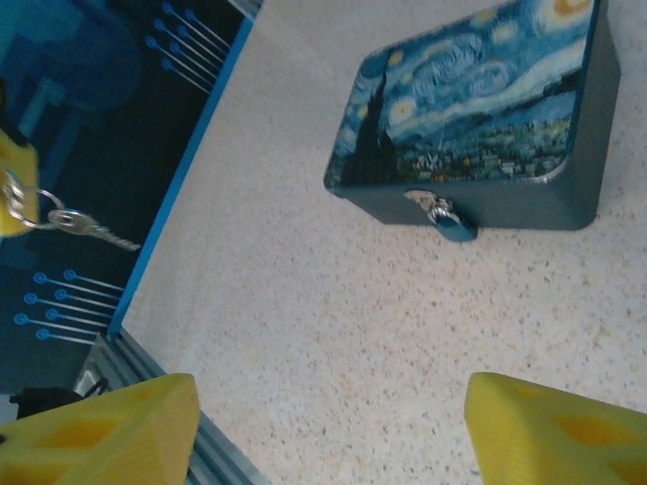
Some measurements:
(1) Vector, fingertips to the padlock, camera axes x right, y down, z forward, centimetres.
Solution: 8.7, -5.0, 18.2
